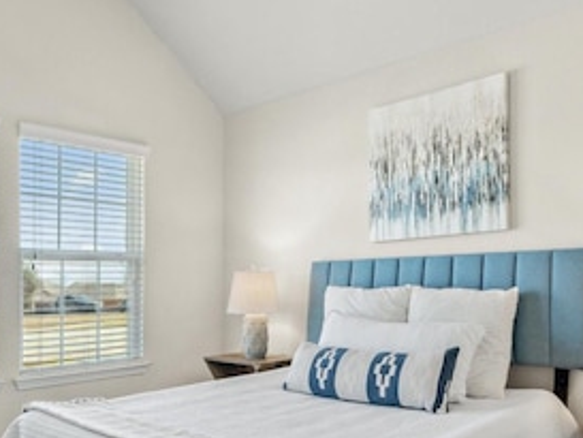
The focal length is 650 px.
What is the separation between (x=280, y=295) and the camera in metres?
4.43

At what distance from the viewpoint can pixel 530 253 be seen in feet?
11.0

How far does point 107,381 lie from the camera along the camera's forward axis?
3.93 m

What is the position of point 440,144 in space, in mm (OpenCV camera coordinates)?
(791, -387, 3711)

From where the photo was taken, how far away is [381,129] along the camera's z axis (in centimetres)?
397

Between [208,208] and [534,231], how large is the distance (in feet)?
7.37

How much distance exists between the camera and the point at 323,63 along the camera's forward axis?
4.18m

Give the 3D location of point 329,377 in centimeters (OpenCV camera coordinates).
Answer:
(17, 72, 291)

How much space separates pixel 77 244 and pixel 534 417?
8.69 feet

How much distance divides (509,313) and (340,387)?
93cm

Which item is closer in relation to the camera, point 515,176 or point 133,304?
point 515,176

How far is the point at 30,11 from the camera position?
3.73 m

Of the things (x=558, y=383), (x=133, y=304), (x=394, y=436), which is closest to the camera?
(x=394, y=436)

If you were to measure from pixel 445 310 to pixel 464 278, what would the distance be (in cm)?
31

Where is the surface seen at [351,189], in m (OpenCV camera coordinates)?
(0.35, -0.17, 4.13)

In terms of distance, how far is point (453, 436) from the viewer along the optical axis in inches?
87.9

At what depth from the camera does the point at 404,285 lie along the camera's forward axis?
12.1ft

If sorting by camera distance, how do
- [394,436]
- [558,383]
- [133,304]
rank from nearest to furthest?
[394,436], [558,383], [133,304]

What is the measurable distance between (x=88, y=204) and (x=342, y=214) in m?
1.59

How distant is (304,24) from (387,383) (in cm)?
225

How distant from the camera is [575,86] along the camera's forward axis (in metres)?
3.36

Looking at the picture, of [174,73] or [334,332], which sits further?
[174,73]
